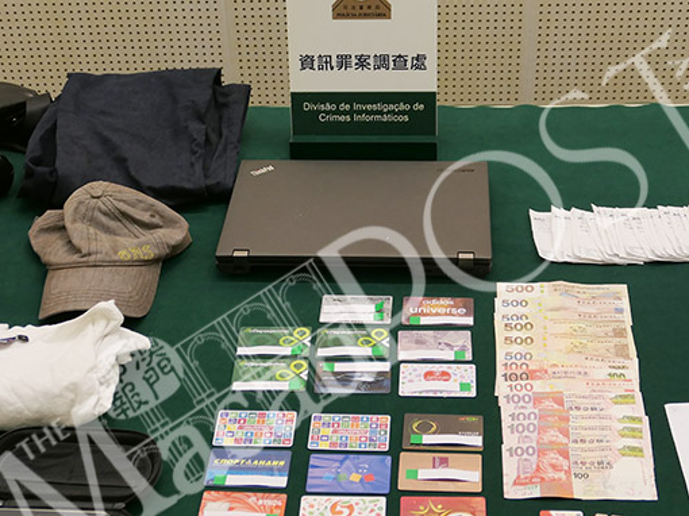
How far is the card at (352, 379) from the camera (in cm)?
142.2
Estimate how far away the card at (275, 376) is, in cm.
142.9
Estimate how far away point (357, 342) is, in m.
1.465
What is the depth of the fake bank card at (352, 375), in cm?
142.2
